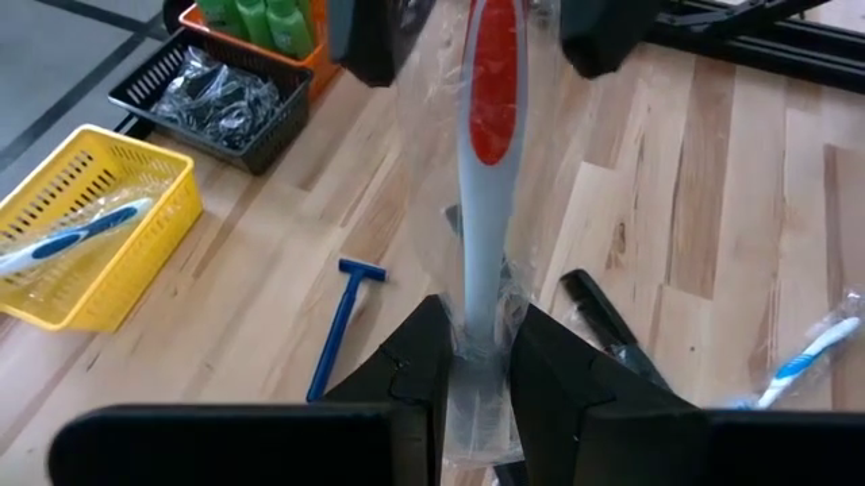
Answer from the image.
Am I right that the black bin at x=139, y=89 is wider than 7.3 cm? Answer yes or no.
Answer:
Yes
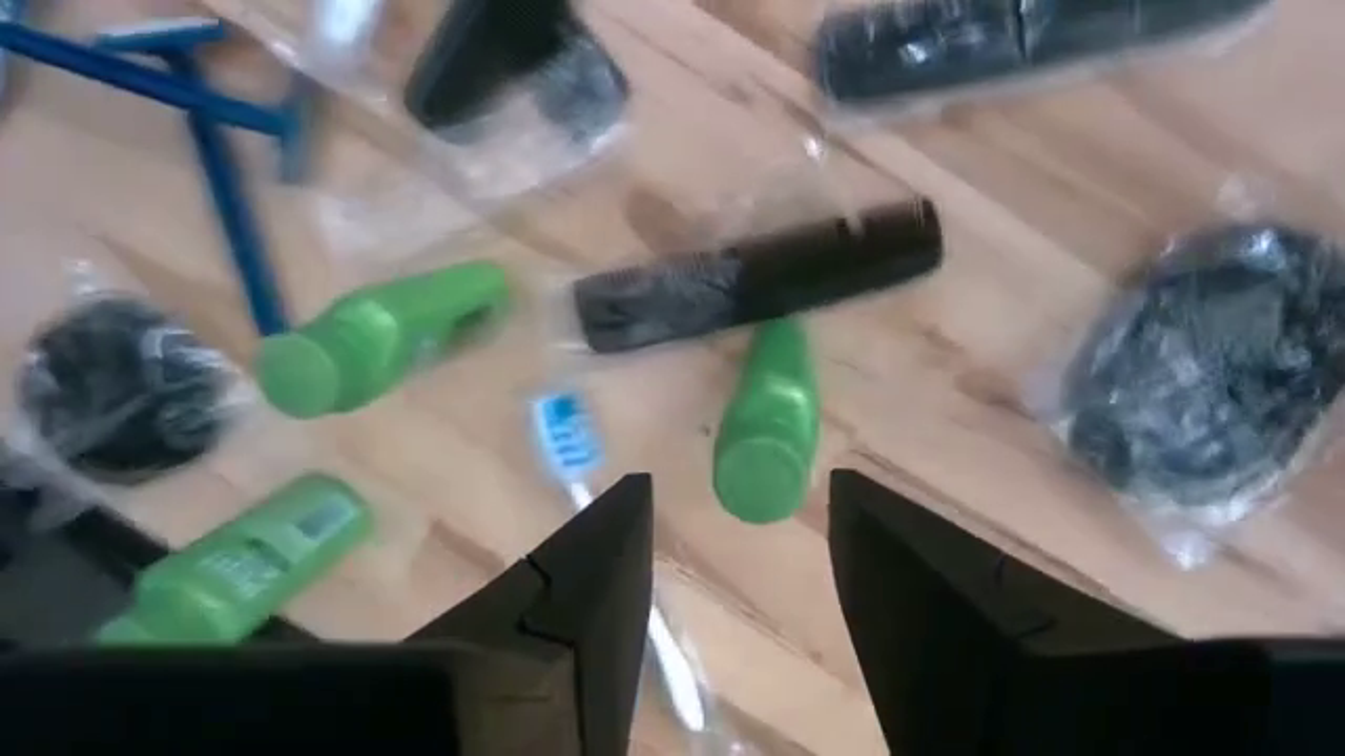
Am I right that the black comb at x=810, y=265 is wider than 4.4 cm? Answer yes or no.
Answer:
No
